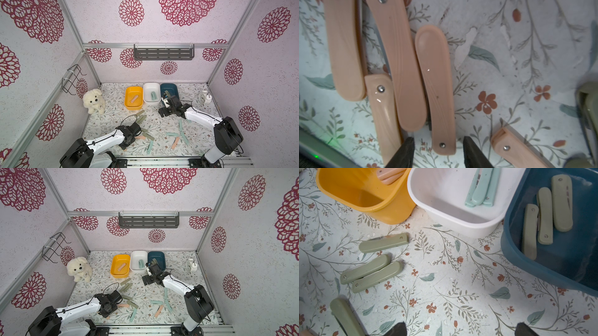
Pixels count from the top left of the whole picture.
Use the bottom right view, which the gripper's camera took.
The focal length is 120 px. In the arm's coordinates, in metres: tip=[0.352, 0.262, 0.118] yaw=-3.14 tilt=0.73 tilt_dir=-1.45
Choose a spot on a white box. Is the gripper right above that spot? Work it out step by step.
White box: at (458, 222)
Going straight down, the gripper lands at: (467, 313)
Gap right in the picture: about -0.009 m
Gap up in the picture: about 0.118 m
Picture right, in the arm's axes = (cos(yaw), sin(yaw)) = (cos(-3.14), sin(-3.14)) = (-1.000, -0.002)
Picture up, in the arm's axes = (-sin(yaw), cos(yaw)) = (0.002, -1.000)
Move = gap right * picture right + gap up * picture up = -0.009 * (-1.000, -0.002) + 0.118 * (0.002, -1.000) = (0.009, -0.118) m
Goal = tip + move = (0.352, 0.262) + (0.009, -0.118) = (0.361, 0.144) m
Length of the move = sqrt(0.009^2 + (-0.118)^2) = 0.118 m
Lined up (within 0.02 m)? 0.118 >= 0.02, so no
